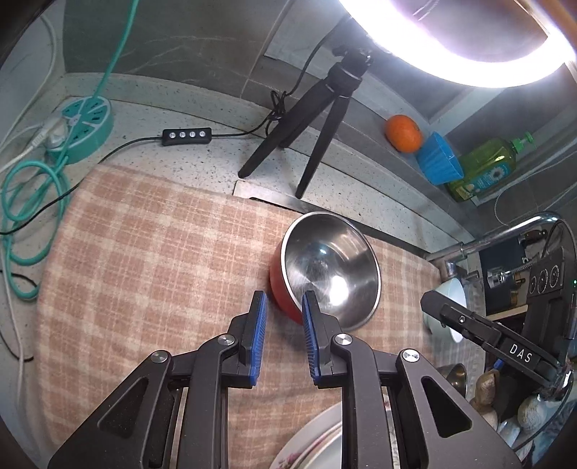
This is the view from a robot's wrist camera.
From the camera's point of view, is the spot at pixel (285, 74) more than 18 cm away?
yes

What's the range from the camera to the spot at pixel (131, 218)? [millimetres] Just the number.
175

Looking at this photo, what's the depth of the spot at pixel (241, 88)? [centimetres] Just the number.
25.4

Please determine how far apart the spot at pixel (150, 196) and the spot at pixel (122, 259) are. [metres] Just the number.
0.069

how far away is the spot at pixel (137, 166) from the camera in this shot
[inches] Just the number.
8.7

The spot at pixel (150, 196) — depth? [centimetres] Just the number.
19.2

